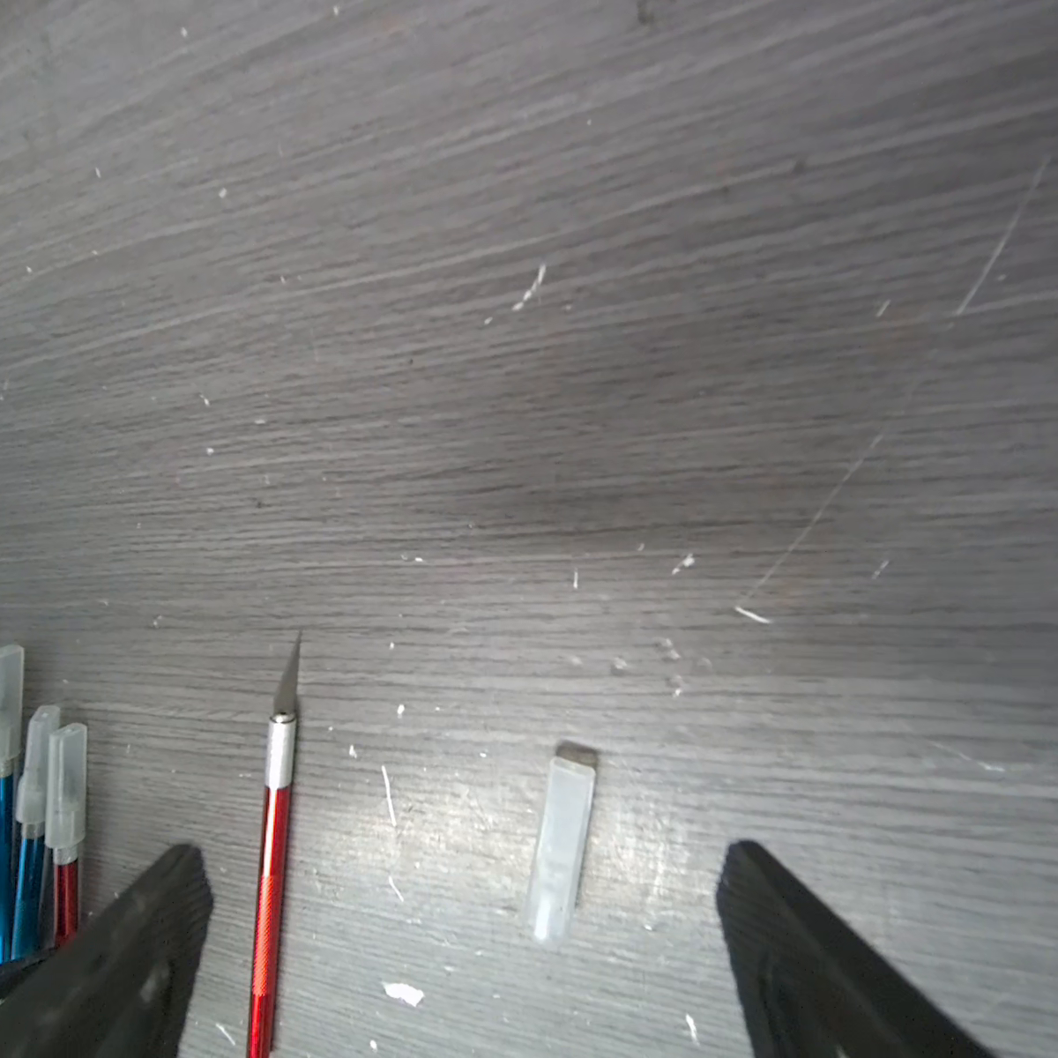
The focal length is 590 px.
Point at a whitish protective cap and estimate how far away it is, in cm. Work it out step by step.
Location: (48, 718)
Endpoints: (28, 823), (47, 705)
Apparent size = sqrt((47 - 28)^2 + (823 - 705)^2) = 120 px
Real size: about 4.5 cm
Distance from the camera = focal length * real size / apparent size = 590 * 4.5 / 120 = 22.1 cm
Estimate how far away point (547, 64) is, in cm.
14.0
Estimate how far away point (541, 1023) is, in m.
0.164
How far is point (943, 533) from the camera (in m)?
0.120
